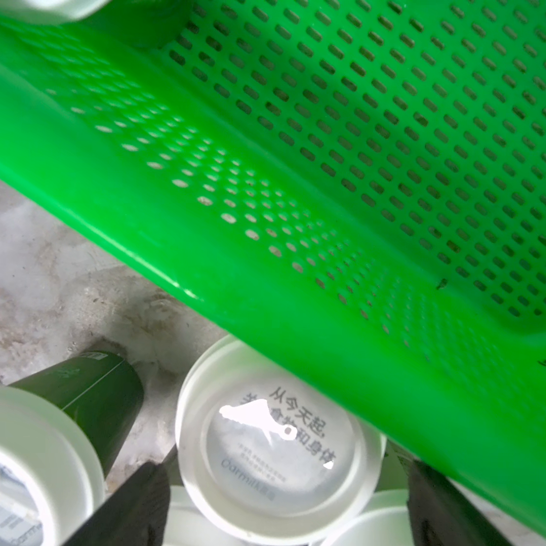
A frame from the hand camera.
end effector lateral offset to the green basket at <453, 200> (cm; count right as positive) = 8
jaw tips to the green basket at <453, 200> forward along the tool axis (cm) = 10
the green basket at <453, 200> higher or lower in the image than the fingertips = higher
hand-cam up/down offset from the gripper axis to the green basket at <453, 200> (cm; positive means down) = -5
